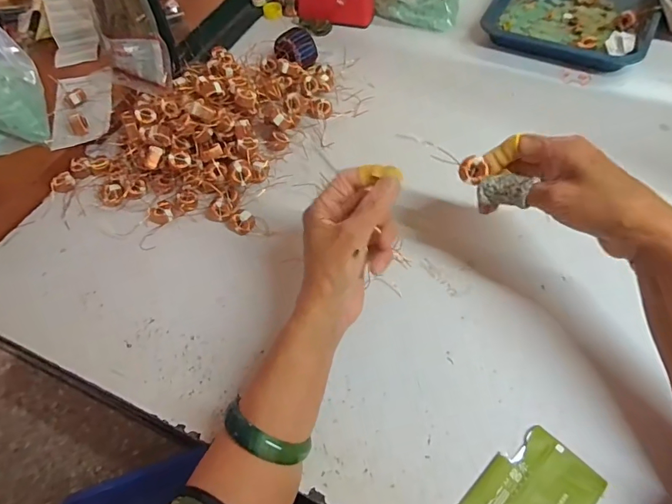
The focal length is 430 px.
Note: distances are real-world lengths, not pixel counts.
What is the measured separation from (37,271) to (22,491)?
91.1 cm

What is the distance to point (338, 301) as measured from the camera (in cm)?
32.0

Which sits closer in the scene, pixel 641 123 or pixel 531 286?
pixel 531 286

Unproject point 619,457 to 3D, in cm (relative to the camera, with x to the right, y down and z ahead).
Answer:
(21.6, 15.8, 33.5)

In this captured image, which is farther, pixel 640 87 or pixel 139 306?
pixel 640 87

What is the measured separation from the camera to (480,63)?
634 millimetres

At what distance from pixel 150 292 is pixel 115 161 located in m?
0.191

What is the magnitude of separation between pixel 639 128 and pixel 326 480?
21.90 inches

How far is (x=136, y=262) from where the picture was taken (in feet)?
1.496

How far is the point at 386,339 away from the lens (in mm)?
395

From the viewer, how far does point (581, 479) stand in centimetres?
32.6

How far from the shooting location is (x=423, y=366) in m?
0.381

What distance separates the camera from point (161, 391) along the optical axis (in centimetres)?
37.6

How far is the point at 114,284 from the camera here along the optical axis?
0.441 meters

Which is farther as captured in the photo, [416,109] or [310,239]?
[416,109]

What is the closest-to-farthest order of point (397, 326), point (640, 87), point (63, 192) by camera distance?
point (397, 326) → point (63, 192) → point (640, 87)

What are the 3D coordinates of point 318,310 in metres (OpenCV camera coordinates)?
(-0.013, 0.043, 0.316)

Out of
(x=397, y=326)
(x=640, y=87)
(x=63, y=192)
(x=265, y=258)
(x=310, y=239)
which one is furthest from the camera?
(x=640, y=87)

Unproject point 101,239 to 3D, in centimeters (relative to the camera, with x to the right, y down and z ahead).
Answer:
(-25.9, -1.3, 47.1)

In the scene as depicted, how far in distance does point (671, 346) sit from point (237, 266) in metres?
0.369

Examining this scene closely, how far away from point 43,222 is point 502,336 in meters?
0.509

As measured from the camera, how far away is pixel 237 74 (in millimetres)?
551

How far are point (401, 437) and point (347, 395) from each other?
5.5 centimetres
